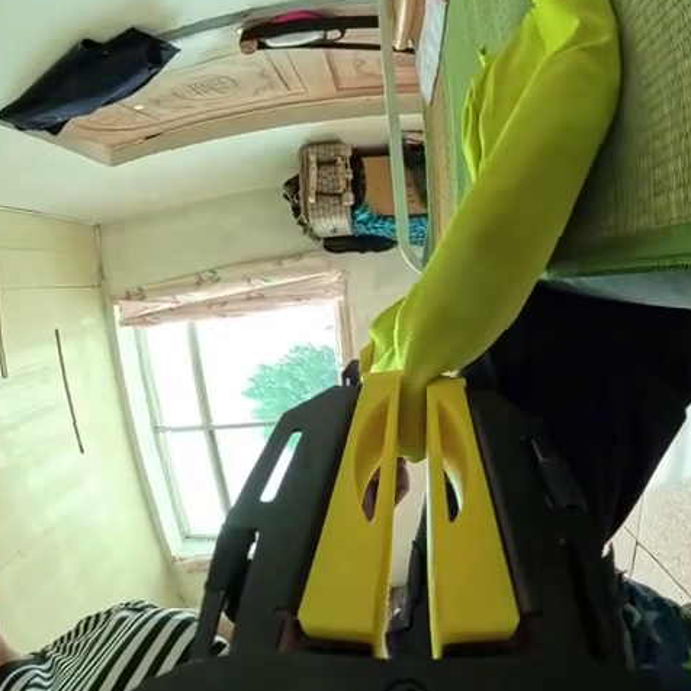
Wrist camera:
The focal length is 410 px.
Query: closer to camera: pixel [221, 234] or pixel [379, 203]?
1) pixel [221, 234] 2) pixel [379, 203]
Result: 2)
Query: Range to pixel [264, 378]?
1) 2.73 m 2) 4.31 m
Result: 2)
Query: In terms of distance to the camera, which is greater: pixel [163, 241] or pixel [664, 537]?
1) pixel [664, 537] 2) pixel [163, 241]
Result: 2)
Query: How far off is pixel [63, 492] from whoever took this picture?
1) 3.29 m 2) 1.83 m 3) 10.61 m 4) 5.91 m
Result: 1)
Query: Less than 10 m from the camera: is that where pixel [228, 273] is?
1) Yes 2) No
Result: 1)
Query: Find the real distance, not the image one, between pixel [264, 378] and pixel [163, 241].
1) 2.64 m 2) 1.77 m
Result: 2)
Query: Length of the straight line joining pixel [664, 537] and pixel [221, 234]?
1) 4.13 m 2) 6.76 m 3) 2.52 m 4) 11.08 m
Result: 1)
